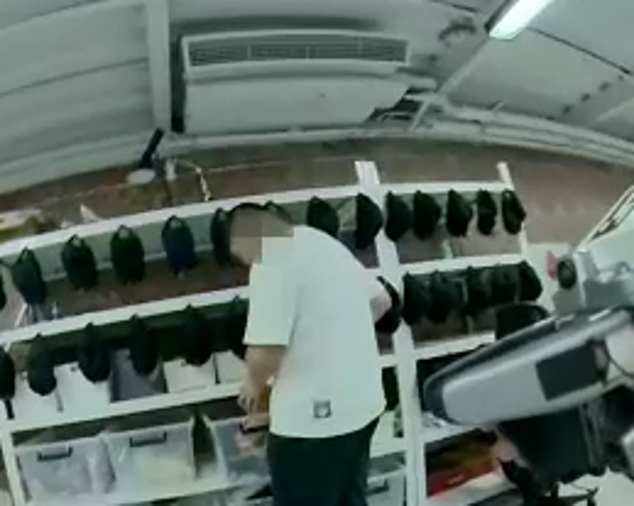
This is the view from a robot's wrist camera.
The camera sees point (23, 331) at a depth of 1.24 m.
Checking point (385, 64) against point (405, 172), the farther from the camera turns out to be point (405, 172).
Relative to the camera, point (476, 243) sits at a depth of 2.78 m.
Of point (221, 458) and point (223, 363), the one in front from the camera's view is point (221, 458).
The camera is separated from point (101, 162) by 2.14 m.
The estimated distance from point (101, 162) to point (476, 243) is 2.54 m.
The segment joining point (221, 458) and point (405, 172) has a length of 2.34 m.
